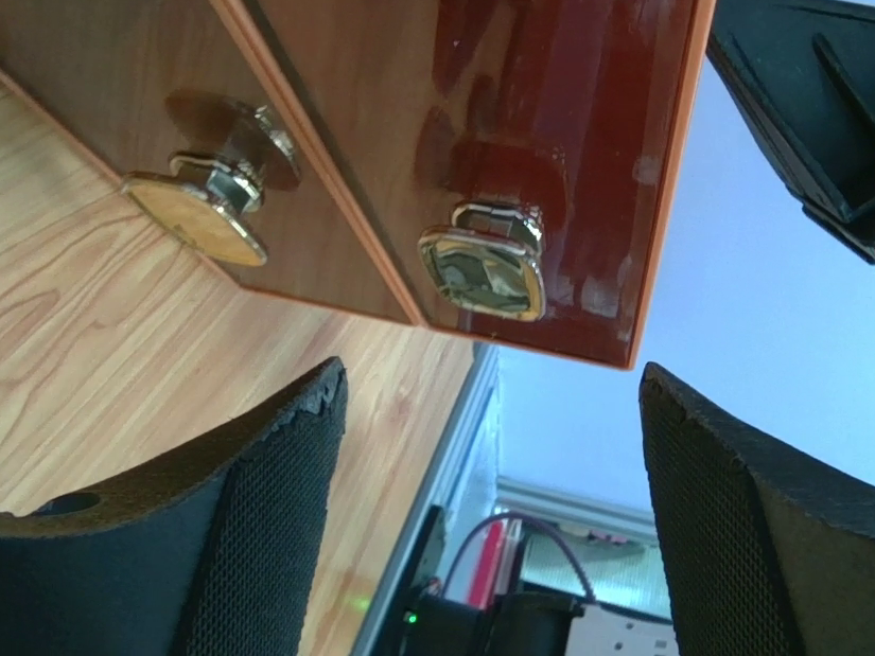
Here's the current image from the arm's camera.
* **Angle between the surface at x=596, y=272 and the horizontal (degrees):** 89 degrees
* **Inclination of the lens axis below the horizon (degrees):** 16 degrees
